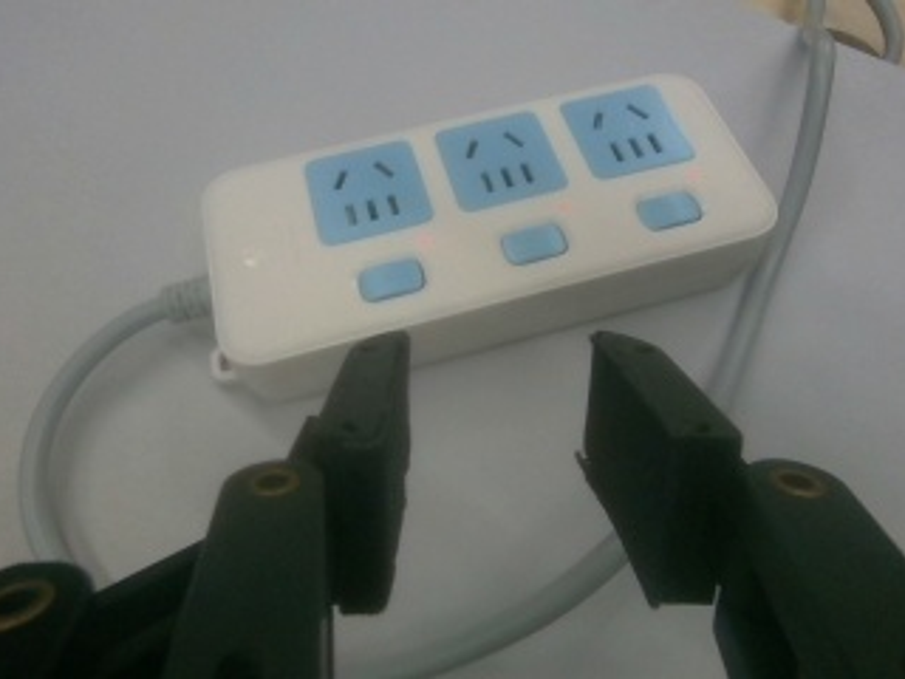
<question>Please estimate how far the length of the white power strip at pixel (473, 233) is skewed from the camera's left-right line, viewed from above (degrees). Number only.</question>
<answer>15</answer>
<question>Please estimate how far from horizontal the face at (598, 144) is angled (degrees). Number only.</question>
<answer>1</answer>
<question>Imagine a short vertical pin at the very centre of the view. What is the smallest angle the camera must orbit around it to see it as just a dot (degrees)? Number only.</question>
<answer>26</answer>
